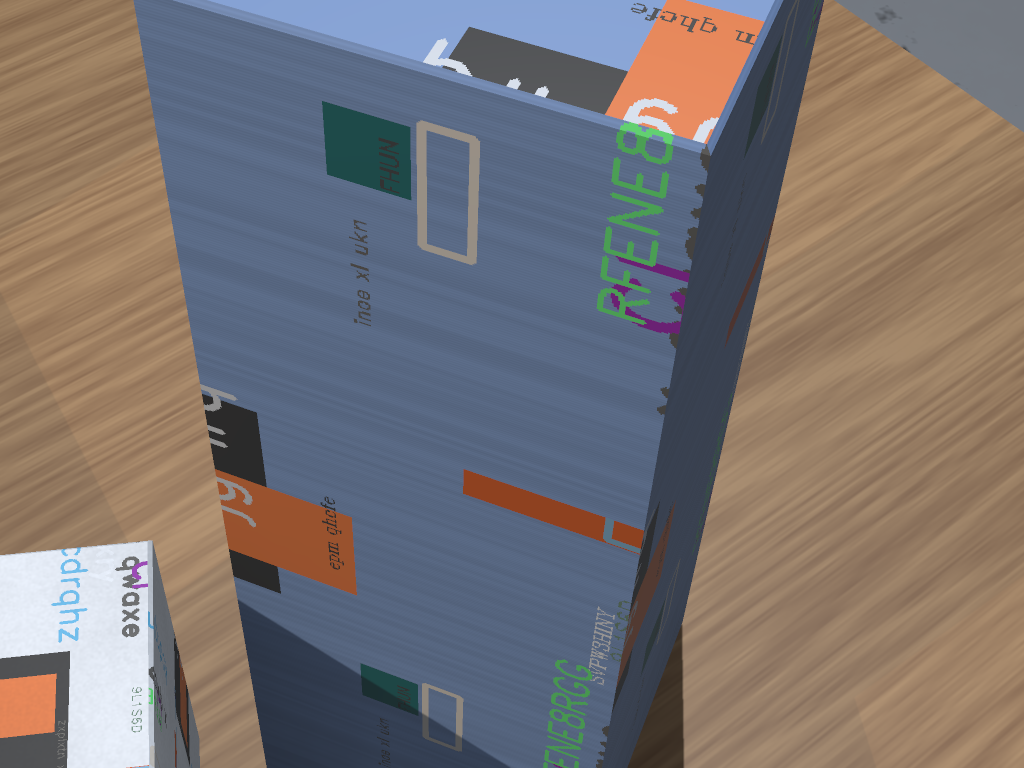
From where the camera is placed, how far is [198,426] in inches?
16.36

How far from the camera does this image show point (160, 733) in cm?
28.5

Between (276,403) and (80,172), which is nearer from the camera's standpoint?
(276,403)

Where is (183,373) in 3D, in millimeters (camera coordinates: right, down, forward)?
(-86, -3, 426)

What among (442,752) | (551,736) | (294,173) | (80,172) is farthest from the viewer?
(80,172)

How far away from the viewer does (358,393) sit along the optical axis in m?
0.239

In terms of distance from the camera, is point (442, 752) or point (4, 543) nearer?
point (442, 752)

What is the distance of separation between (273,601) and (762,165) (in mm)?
123

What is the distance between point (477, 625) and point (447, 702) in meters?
0.031

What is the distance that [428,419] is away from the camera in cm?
23.7

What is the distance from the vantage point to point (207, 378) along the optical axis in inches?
9.87

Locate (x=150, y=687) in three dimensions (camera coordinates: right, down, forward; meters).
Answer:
(-0.062, 0.052, 0.280)

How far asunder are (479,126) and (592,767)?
5.80 inches

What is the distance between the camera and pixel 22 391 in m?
0.421

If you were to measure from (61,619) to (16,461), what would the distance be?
129 millimetres

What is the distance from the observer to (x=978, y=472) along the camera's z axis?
0.416 m

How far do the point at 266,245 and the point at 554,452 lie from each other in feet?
0.163

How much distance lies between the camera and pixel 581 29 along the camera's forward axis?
19.2cm

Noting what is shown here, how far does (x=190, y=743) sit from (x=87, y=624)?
61mm

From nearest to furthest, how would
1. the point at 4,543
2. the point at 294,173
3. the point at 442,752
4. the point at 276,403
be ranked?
the point at 294,173 → the point at 276,403 → the point at 442,752 → the point at 4,543

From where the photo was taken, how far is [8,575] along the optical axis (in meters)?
0.293

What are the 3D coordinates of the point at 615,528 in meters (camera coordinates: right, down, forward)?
(0.015, 0.021, 0.239)
